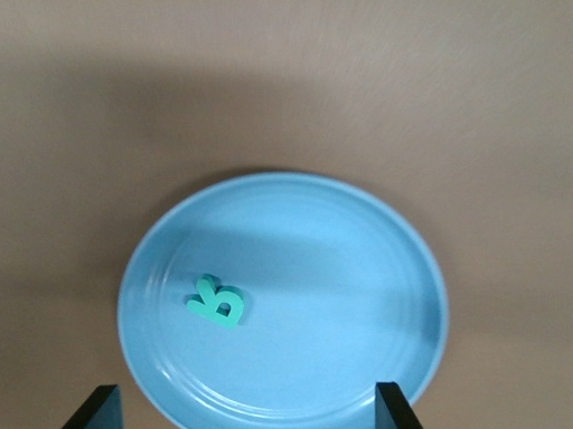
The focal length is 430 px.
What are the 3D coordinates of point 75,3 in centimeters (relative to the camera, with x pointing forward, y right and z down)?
(22.9, -11.1, -11.1)

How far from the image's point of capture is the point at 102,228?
0.264m

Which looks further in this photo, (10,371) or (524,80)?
(10,371)

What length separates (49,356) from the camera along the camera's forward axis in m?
0.290

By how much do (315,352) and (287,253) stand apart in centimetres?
7.3

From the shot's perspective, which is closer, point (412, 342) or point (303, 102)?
point (303, 102)

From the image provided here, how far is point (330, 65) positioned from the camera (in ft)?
0.788

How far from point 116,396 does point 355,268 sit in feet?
0.533

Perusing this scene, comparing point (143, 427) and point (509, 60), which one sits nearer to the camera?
point (509, 60)

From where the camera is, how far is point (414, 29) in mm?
235

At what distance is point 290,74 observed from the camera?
241 mm

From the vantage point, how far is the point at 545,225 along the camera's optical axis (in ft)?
0.879

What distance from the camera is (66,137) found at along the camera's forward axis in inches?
9.78

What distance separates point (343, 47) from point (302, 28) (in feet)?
0.078

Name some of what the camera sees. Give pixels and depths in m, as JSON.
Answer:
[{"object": "blue plate", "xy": [365, 296], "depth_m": 0.273}]

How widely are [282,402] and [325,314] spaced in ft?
0.241

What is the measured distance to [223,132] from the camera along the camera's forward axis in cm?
24.9

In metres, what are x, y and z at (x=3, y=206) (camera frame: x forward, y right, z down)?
(0.259, -0.172, -0.005)
